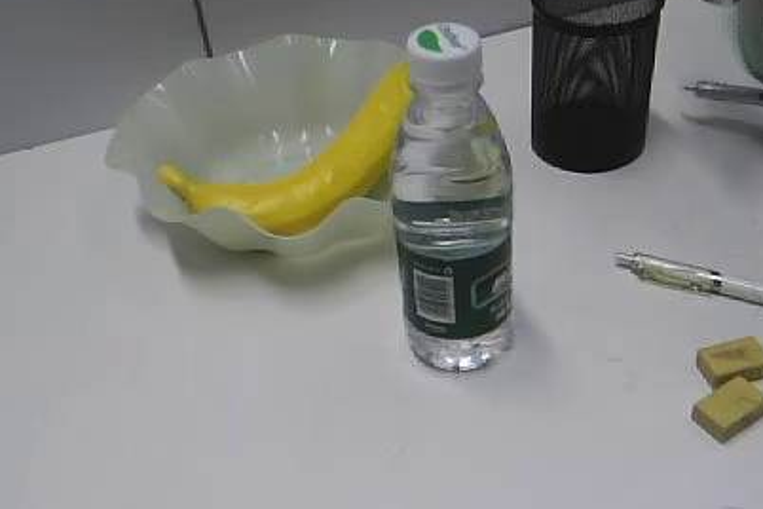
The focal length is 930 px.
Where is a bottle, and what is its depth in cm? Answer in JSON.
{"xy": [452, 188], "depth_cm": 41.5}
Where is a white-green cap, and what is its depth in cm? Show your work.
Pixel: (443, 48)
Edges: (409, 55), (481, 55)
Apparent size = 481 - 409 = 72 px
Physical size ~ 2.9 cm
Distance from the camera = focal length * physical size / apparent size = 930 * 2.9 / 72 = 37.5 cm
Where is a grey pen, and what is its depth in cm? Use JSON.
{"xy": [708, 90], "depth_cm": 65.9}
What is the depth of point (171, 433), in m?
0.47
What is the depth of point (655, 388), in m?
0.48
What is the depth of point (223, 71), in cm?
62.7
